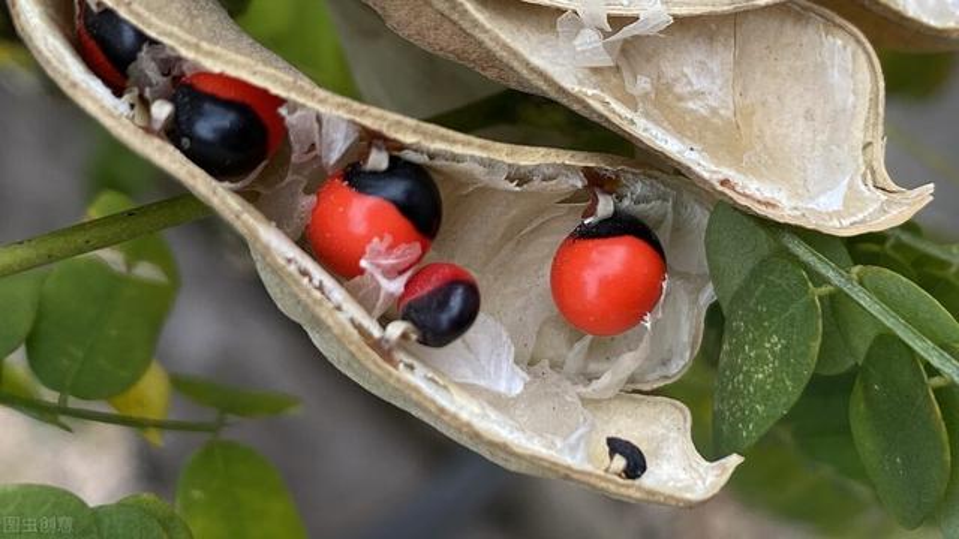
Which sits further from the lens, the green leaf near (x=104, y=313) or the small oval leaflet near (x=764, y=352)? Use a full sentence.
Comparing how far the small oval leaflet near (x=764, y=352) and the green leaf near (x=104, y=313) are from the camera, the farther is the green leaf.

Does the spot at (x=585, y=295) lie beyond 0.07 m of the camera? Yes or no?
Yes.

